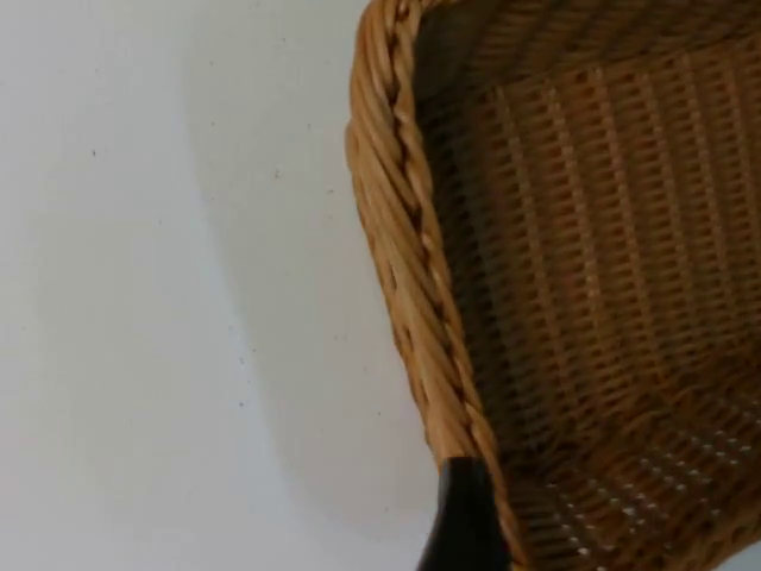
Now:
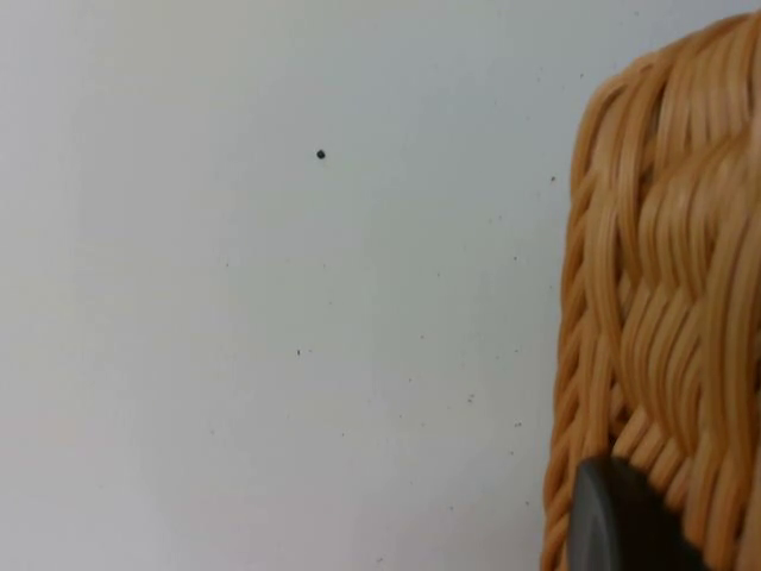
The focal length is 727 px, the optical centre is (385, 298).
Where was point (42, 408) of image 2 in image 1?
out of view
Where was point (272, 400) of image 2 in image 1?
[97, 205]
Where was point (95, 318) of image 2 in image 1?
out of view
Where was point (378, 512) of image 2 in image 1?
[228, 288]
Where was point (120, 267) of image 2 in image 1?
out of view
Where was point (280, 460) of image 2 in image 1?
[120, 257]
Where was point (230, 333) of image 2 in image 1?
[37, 151]
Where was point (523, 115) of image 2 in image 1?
out of view
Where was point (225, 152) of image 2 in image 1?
out of view
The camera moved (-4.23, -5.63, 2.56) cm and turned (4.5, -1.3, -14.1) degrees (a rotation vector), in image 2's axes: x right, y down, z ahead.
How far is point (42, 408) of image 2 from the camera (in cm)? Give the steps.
In image 1: out of view, so can't triangulate
Depth by eye ≈ 16.9 cm
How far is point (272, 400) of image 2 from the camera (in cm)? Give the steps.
In image 1: (97, 205)
Lens distortion: small
Without the rotation = (97, 205) rotated by (-4.5, 1.3, 14.1) degrees = (142, 199)
Parallax in y = 199 − 400 = -201 px
Pixels from centre = 199 − 298 = -99 px
Depth = (focal length × move down − pixels from centre × move ahead) ÷ parallax = (727 × (-5.63) − (-99) × 2.56) ÷ (-201) = (-4093.01 − (-253.44)) ÷ (-201) = -3839.57 ÷ (-201) = 19.1 cm
